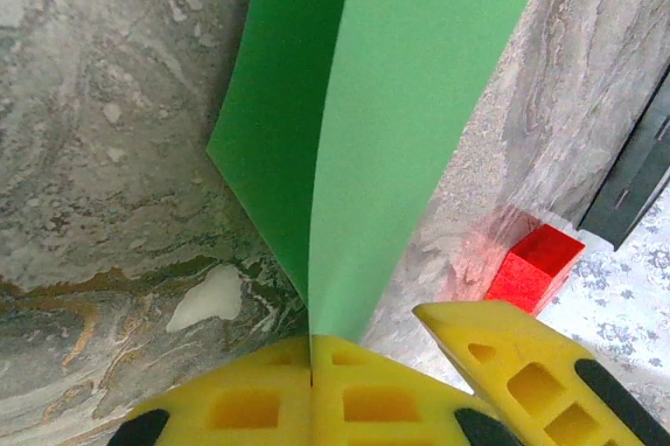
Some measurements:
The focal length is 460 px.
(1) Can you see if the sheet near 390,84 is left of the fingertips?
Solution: No.
